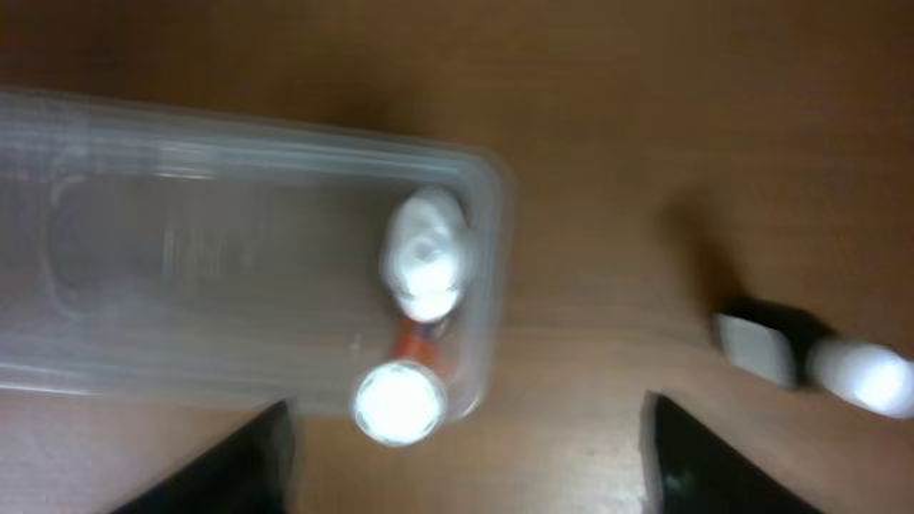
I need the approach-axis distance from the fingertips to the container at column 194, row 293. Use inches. 8.3in
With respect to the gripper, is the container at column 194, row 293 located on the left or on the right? Left
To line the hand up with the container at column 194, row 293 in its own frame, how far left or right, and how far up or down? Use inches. Left: 7.2in and down: 3.5in
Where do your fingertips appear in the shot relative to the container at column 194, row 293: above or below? Below
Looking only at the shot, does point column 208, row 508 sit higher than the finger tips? No
